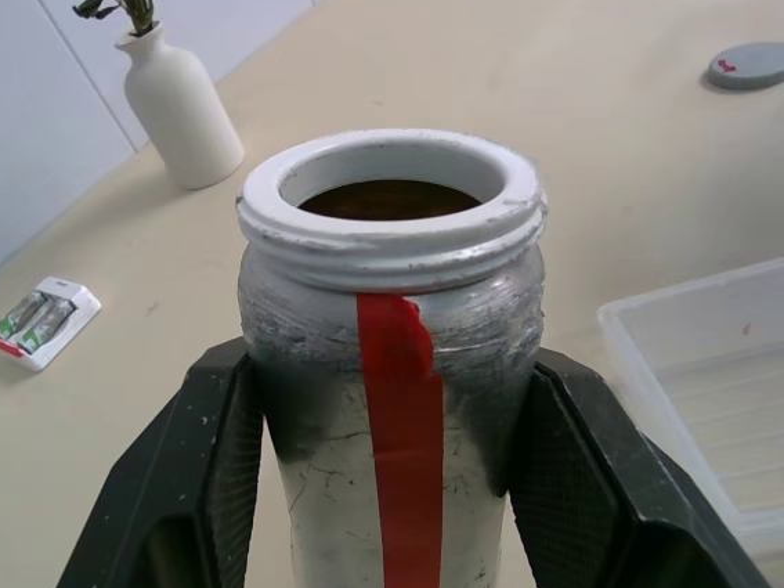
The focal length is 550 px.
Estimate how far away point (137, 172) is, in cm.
61.8
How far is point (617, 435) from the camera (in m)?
0.065
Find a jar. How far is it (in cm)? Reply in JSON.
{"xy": [392, 331], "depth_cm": 6.4}
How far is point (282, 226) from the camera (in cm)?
6.4
